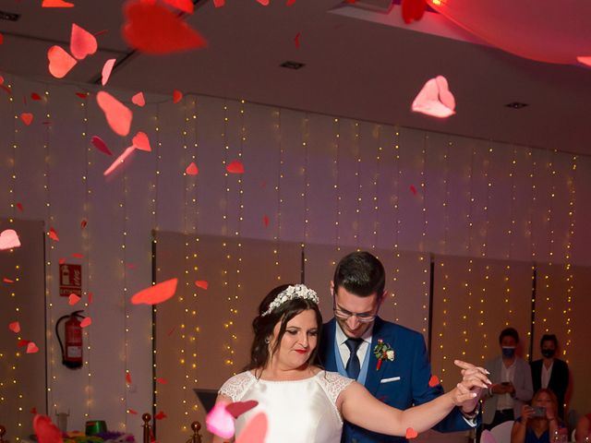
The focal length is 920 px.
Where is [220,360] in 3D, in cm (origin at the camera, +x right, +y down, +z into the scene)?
(-60, 111, 737)

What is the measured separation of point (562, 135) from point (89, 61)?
451cm

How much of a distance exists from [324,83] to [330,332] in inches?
143

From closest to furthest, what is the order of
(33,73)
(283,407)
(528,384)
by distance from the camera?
1. (283,407)
2. (33,73)
3. (528,384)

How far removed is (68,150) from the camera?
693cm

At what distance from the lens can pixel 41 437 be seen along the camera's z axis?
2.96m

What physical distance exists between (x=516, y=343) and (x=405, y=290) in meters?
1.11

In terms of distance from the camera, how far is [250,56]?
6152mm

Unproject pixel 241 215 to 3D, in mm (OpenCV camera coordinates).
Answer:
(-448, -50, 7625)

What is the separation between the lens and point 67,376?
683cm

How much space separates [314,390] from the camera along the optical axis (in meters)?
3.16

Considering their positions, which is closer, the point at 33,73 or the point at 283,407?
the point at 283,407

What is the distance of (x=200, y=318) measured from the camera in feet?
23.9

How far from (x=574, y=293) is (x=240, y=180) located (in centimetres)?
392

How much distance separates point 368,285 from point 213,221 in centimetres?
439

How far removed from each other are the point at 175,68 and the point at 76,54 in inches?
27.1

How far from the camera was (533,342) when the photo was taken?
9109mm

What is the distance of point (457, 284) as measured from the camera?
866 cm

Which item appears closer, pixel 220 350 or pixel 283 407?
pixel 283 407

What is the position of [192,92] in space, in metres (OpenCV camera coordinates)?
(-0.82, -1.03, 7.35)

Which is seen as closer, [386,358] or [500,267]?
[386,358]

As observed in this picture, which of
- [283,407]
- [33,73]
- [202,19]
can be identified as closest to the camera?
[283,407]

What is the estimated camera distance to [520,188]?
30.1 ft
